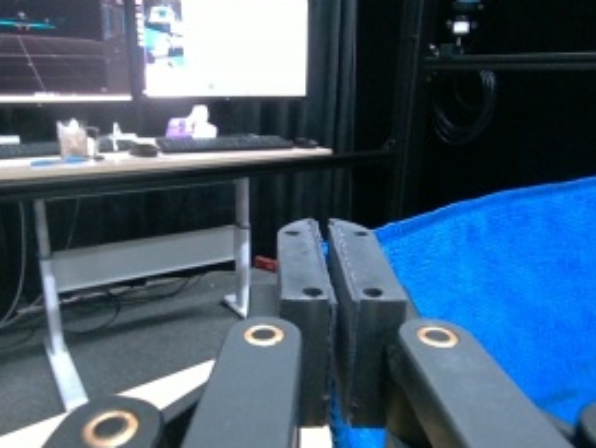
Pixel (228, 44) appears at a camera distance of one hundred sixty-seven centimetres.
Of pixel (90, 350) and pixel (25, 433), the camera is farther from pixel (90, 350).
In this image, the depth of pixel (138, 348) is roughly one hundred seventy centimetres.
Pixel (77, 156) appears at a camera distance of one hundred twenty-two centimetres.
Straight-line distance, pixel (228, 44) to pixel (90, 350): one hundred twenty centimetres.
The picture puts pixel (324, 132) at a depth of two hundred fifty-one centimetres.
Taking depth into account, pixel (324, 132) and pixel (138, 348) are one hundred forty-three centimetres apart.
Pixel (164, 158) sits one hundred thirty-one centimetres from the camera.
